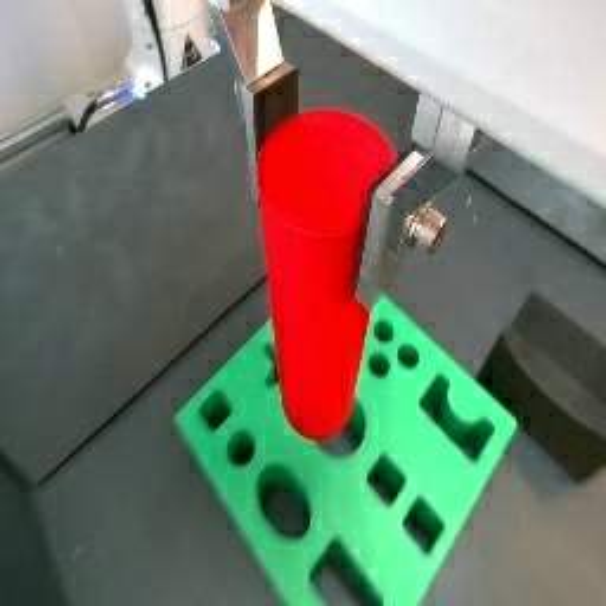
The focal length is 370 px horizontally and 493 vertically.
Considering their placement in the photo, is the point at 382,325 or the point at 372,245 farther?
the point at 382,325

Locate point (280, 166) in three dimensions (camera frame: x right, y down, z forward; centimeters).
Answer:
(-0.6, -3.9, 13.9)

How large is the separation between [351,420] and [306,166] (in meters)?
0.282

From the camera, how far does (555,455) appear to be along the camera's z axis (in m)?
0.369

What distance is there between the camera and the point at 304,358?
179 millimetres

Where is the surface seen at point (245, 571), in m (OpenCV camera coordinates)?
(-0.047, 0.183, 0.338)

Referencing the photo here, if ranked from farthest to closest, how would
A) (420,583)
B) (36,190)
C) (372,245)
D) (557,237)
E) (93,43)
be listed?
(93,43), (557,237), (36,190), (420,583), (372,245)

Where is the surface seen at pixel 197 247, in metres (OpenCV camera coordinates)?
(-0.117, -0.052, 0.440)

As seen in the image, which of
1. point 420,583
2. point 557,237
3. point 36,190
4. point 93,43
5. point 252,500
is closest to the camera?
point 420,583

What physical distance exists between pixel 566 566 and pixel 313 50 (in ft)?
2.191

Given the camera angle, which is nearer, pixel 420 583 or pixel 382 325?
pixel 420 583

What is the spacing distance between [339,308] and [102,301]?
331 mm

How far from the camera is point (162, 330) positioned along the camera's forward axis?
0.425m

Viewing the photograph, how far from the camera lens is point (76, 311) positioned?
1.258 feet

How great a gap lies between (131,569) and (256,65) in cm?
35.3

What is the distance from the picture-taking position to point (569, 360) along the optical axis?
1.324ft

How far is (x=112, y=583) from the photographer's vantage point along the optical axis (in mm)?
336

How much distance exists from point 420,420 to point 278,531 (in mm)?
156

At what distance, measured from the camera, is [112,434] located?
401 mm

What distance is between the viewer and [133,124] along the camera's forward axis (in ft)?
1.301

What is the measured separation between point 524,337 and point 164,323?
0.411 m

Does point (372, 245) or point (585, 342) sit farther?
point (585, 342)

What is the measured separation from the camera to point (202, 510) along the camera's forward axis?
363 millimetres
